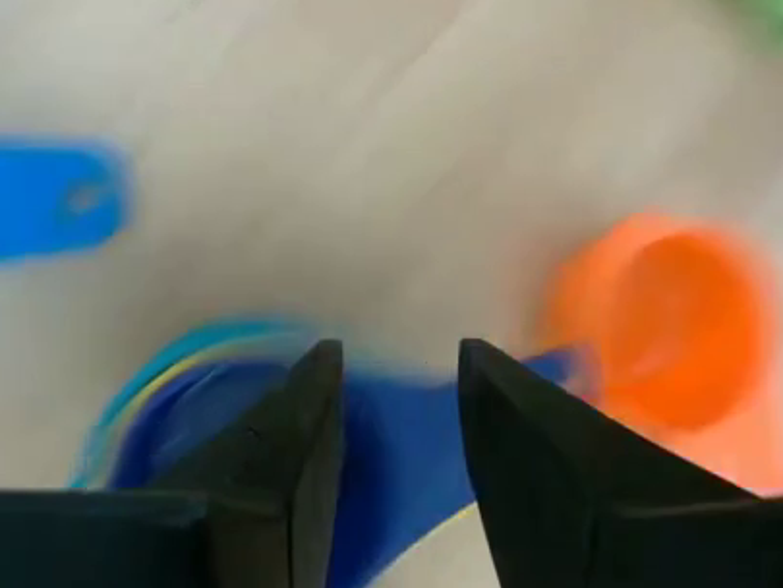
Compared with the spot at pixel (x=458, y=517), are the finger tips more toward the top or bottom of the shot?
top
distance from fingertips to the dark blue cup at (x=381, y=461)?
about 0.067 metres
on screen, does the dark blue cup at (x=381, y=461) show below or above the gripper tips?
below
